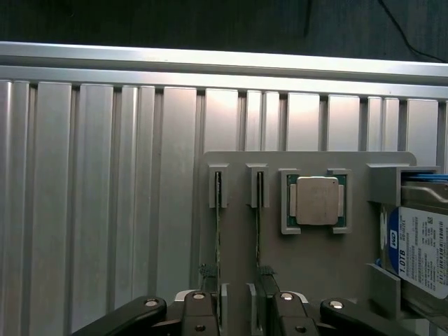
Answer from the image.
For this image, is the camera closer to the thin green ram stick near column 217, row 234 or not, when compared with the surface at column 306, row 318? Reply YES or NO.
NO
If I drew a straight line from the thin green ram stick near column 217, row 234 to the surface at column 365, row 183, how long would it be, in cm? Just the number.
14.8
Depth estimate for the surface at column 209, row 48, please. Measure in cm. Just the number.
110.6
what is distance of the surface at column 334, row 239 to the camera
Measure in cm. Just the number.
25.9
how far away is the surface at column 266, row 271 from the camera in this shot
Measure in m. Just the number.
0.131
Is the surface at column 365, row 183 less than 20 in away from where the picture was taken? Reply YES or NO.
YES
